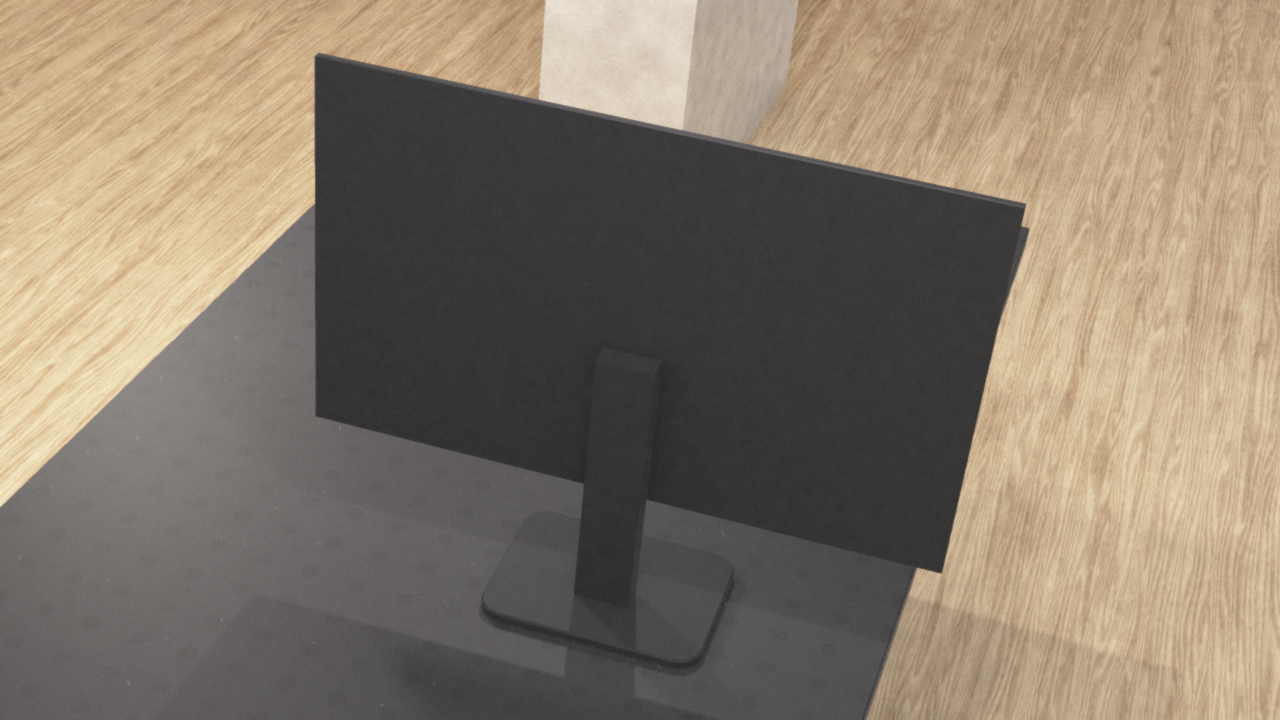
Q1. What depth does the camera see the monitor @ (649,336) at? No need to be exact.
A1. 6 feet

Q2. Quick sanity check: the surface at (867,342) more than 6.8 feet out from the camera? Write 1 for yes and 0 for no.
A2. 0

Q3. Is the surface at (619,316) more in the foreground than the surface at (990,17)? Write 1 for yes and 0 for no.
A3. 1

